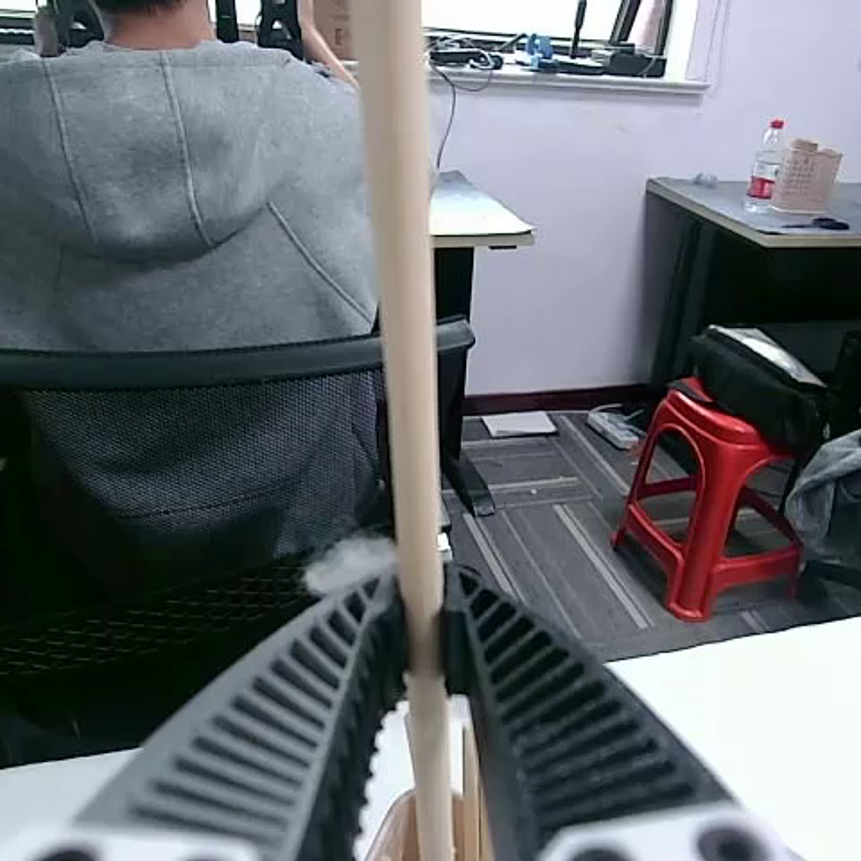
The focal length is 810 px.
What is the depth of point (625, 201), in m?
2.354
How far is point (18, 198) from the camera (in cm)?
63.2
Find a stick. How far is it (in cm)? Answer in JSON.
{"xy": [406, 106], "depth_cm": 8.9}
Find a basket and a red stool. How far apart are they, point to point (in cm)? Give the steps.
Basket: pixel (808, 174), depth ≈ 205.3 cm
Red stool: pixel (729, 447), depth ≈ 165.6 cm
Difference across the image ≈ 75.6 cm
Depth difference = 205.3 - 165.6 = 39.7 cm
Distance = √(difference across the image² + depth difference²) = √(75.6² + 39.7²) = 85.4 cm
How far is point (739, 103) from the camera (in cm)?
231.1
